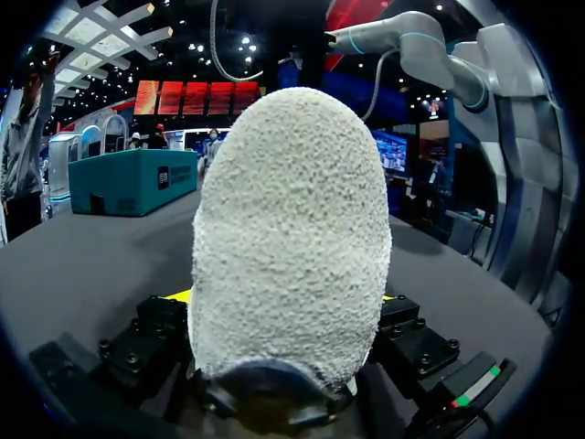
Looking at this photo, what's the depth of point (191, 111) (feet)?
14.1 ft
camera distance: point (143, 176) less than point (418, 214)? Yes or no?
yes
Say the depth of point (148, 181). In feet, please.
1.1 ft
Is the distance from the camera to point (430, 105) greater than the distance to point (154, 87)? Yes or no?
no
